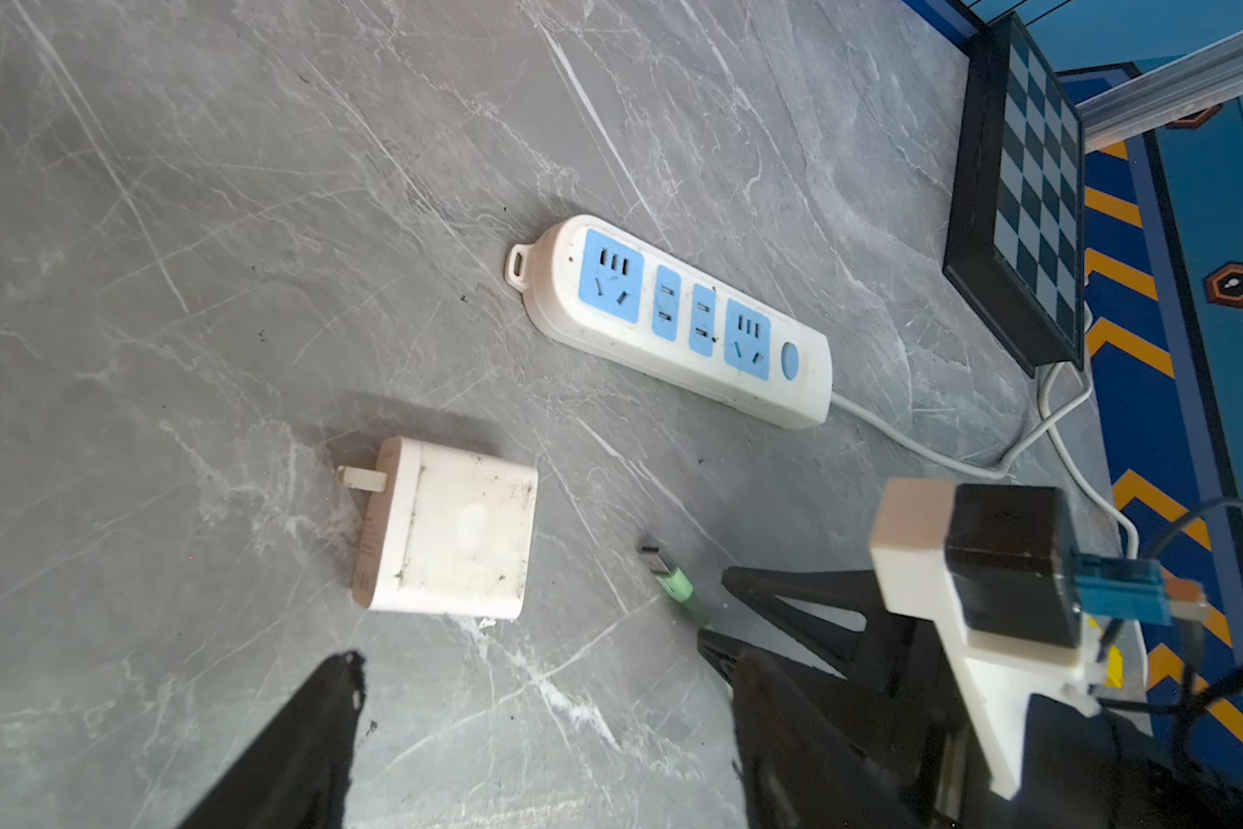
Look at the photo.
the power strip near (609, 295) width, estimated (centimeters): 5.5
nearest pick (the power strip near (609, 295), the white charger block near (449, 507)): white charger block
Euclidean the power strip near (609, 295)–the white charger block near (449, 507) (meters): 0.113
